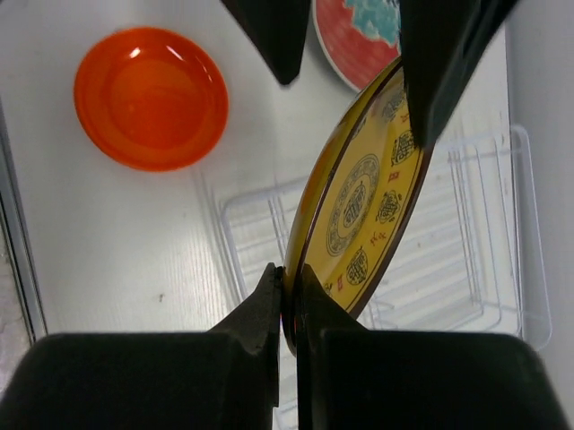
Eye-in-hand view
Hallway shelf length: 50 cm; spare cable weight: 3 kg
is the surface at [39, 200] closer than 170 mm to the camera
no
Check whether the distance from the camera to the surface at [52, 141] is below 160 mm.
no
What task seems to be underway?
The gripper seems to be moving a plate into or out of a wire dish rack.
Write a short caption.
Gripper with a patterned plate above a wire rack
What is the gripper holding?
It is holding a yellow plate with dark decorative patterns.
Please tell me the depth of the surface at [524, 226] as seen from the camera.
The depth is 622 mm.
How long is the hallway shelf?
50 cm
